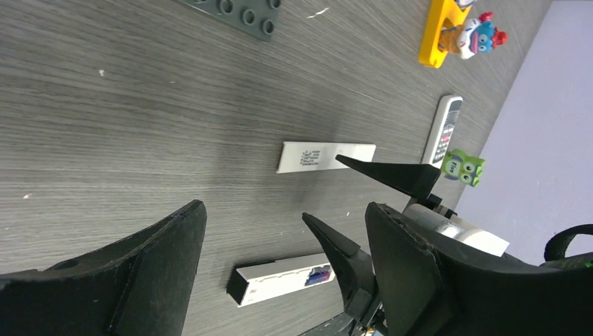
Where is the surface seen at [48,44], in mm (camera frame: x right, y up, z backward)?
(-113, 56, -136)

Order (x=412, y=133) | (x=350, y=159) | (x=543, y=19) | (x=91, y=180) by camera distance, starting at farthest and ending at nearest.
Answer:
(x=543, y=19), (x=412, y=133), (x=350, y=159), (x=91, y=180)

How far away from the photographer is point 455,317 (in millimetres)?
68

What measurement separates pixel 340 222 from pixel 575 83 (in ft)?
2.230

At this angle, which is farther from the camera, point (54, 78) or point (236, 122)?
point (236, 122)

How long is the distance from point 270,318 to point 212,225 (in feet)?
0.586

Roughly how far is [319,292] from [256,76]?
0.317 m

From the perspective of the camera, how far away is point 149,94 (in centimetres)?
17.3

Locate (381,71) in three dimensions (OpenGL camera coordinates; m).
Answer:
(0.091, 0.103, -0.322)

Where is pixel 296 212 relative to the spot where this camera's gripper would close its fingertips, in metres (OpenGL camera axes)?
(0.003, -0.027, -0.162)

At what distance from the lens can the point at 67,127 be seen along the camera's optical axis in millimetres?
152

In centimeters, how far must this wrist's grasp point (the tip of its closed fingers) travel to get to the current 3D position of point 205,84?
10.1

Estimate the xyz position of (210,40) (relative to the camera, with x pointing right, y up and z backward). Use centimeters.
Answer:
(-5.3, 7.9, -18.5)

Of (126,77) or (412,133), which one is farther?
(412,133)

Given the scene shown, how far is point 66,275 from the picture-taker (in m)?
0.057

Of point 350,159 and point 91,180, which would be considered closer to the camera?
point 91,180

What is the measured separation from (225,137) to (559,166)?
0.786 m

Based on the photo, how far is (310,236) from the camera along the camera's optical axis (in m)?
0.349

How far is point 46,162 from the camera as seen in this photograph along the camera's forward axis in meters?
0.152

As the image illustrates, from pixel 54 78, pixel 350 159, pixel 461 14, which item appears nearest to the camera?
pixel 54 78

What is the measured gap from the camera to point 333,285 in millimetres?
439

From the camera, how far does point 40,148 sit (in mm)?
148

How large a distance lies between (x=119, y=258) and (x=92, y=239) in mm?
133

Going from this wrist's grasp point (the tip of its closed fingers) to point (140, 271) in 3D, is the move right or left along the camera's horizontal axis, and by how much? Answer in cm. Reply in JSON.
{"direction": "left", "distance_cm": 3.8}

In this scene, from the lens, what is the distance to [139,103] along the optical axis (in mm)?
171

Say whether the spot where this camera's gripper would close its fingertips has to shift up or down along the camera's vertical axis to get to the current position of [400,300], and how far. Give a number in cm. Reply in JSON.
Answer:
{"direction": "down", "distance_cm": 2.7}

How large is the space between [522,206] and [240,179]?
74.7 cm
